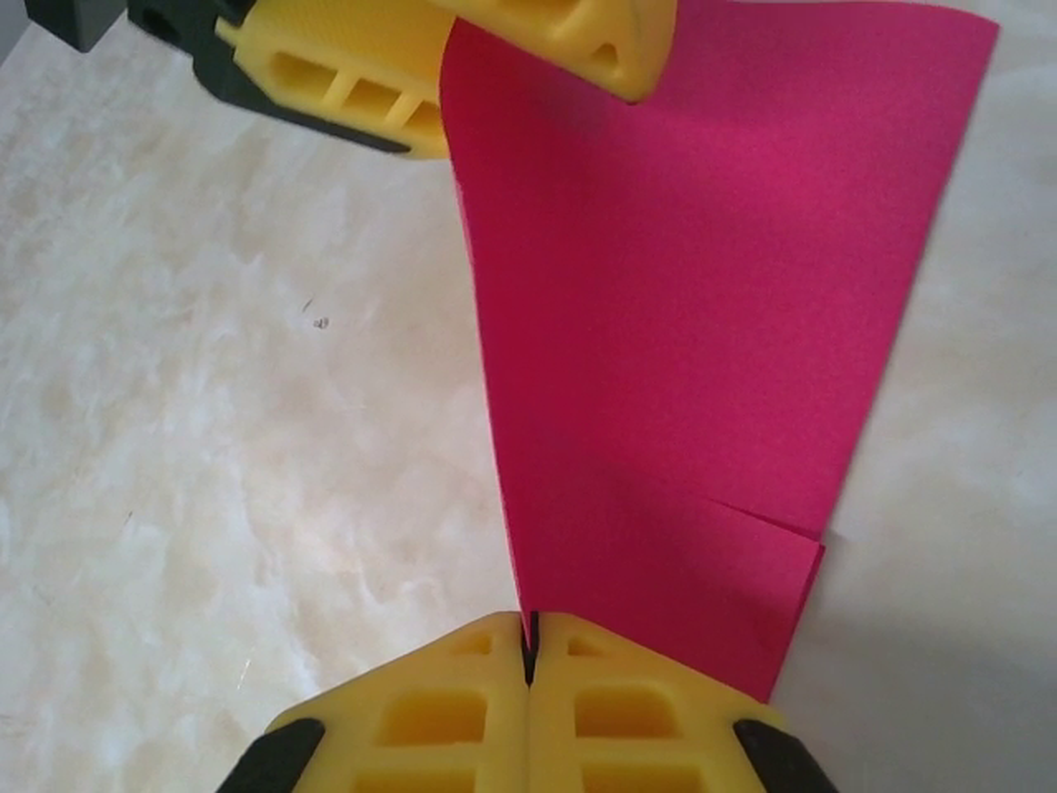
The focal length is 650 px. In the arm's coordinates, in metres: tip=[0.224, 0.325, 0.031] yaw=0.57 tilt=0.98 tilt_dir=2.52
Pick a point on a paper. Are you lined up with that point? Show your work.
Paper: at (696, 256)
Going straight down, the gripper lands at: (594, 656)
Offset right in the image ≈ 0.027 m
Offset up in the image ≈ 0.068 m
Image right, in the arm's axes = (cos(yaw), sin(yaw)) = (cos(0.57), sin(0.57)) = (0.842, 0.540)
Image up, in the arm's axes = (-sin(yaw), cos(yaw)) = (-0.540, 0.842)
Move = offset right × image right + offset up × image up = 0.027 × (0.842, 0.540) + 0.068 × (-0.540, 0.842) = (-0.014, 0.072) m
Goal = tip + move = (0.224, 0.325) + (-0.014, 0.072) = (0.210, 0.397) m
Length of the move = √((-0.014)² + 0.072²) = 0.073 m
Lined up (within 0.02 m)? 0.073 ≥ 0.02, so no
